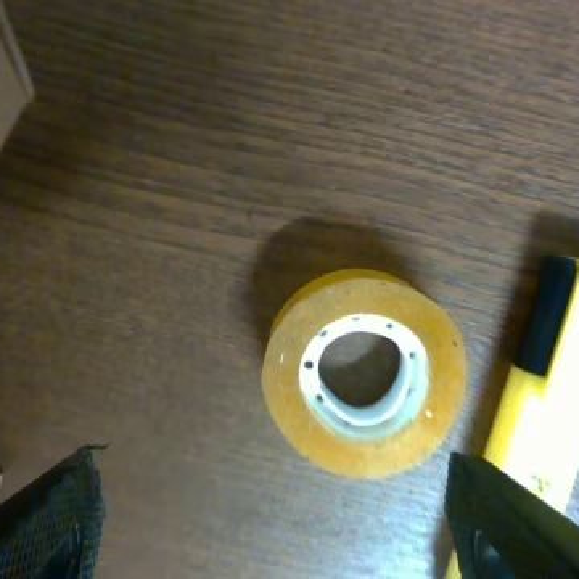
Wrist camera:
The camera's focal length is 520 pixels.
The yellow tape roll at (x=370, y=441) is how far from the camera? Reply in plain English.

From the lens, the yellow tape roll at (x=370, y=441) is about 14.5cm away.

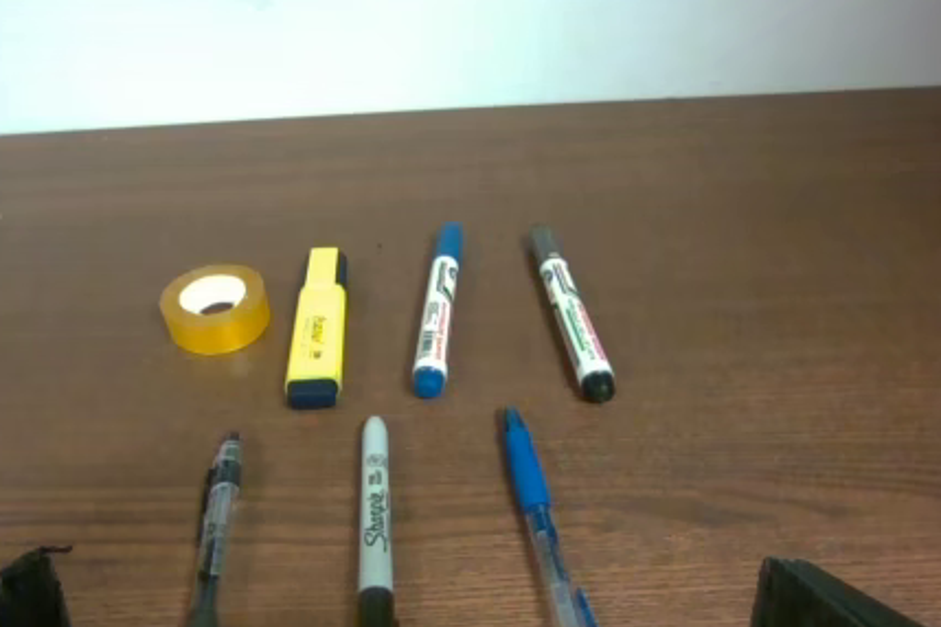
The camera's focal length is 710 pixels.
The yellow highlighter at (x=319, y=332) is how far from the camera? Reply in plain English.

From the lens, the yellow highlighter at (x=319, y=332) is about 35.5cm away.

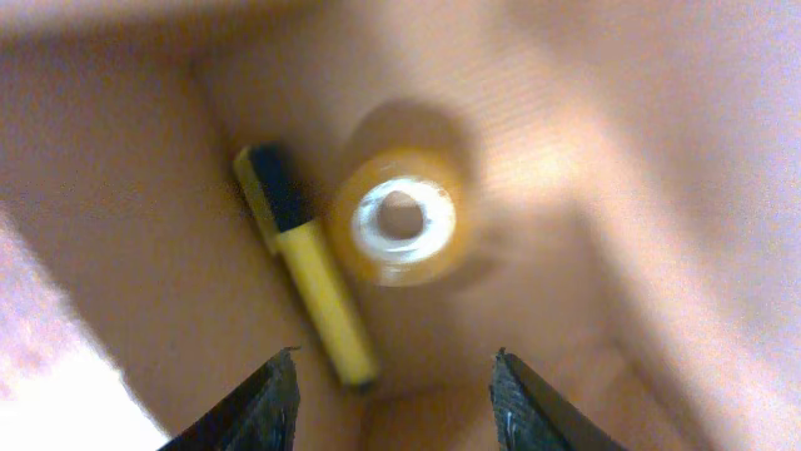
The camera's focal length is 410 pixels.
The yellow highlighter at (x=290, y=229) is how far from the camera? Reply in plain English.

From the lens, the yellow highlighter at (x=290, y=229) is about 16.7cm away.

